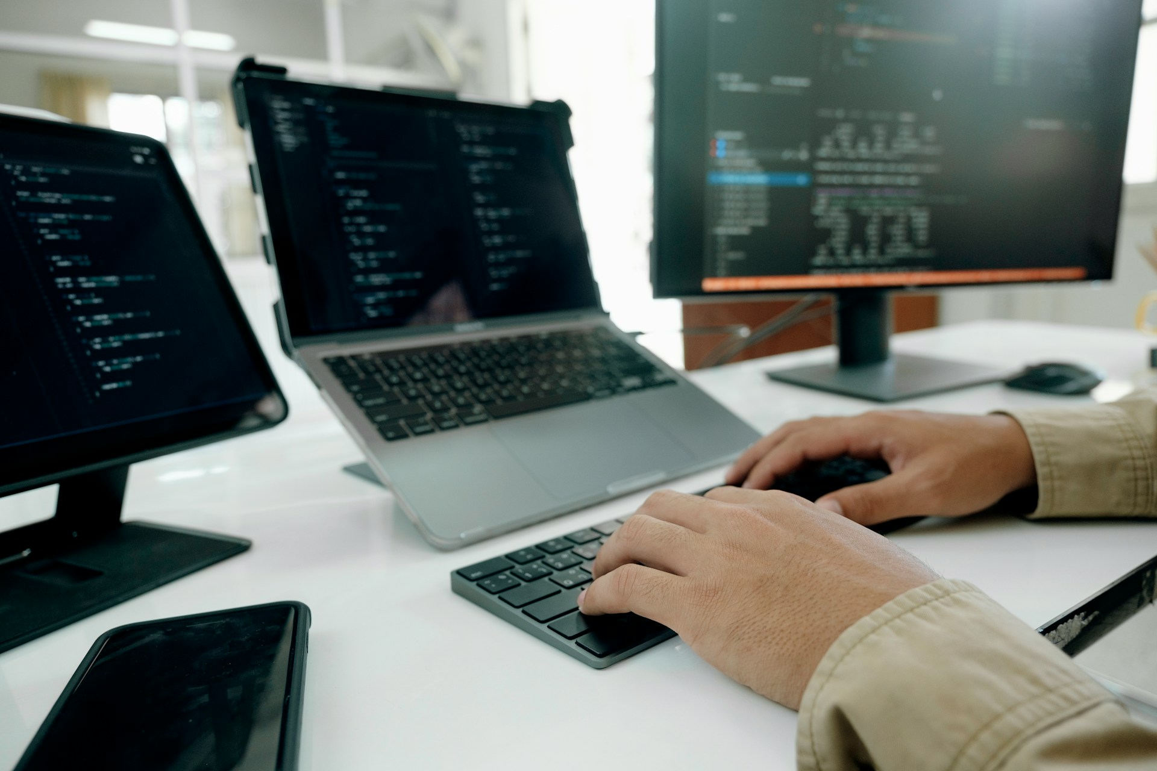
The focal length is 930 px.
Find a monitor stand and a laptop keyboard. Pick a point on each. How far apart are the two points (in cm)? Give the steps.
Monitor stand: pixel (878, 361), depth ≈ 102.4 cm
Laptop keyboard: pixel (492, 379), depth ≈ 72.3 cm
Offset across the image ≈ 39.7 cm
Depth offset = 102.4 - 72.3 = 30.1 cm
Total distance = sqrt(offset across the image^2 + depth offset^2) = sqrt(39.7^2 + 30.1^2) = 49.8 cm
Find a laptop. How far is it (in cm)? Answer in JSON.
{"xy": [461, 306], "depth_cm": 77.6}
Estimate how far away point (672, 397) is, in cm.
76.8
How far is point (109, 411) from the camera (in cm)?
55.6
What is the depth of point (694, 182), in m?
0.864
